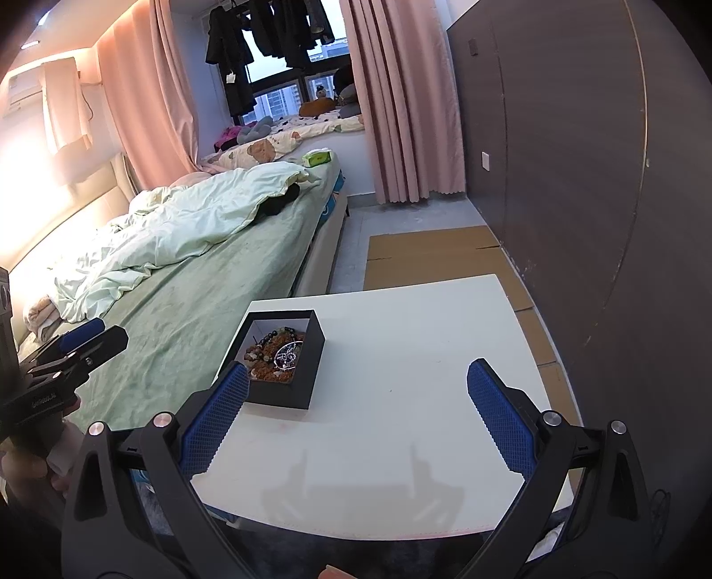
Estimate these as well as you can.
Query: From where this photo was taken, how far away is the spot at pixel <432, 275>?
Result: 1180 millimetres.
Query: Give the range difference of the bed at <200, 276> relative to the spot at pixel <434, 362>.
Result: 322 millimetres.
Query: Which has the larger depth value, the white table at <401, 423> or the black square box at <307, 356>?
Result: The black square box.
Query: depth of the spot at pixel <165, 357>
Result: 420 millimetres.
Query: Camera-wise, the dark panelled wall at <579, 178> or the spot at pixel <151, 195>, which is closer?
Result: The dark panelled wall at <579, 178>.
Query: Between the spot at pixel <151, 306> and the spot at pixel <366, 364>, which is further from where the shot was taken?
Result: The spot at pixel <151, 306>.
Query: What's the distance from my viewpoint to the spot at pixel <322, 250>?
Result: 1073 millimetres.
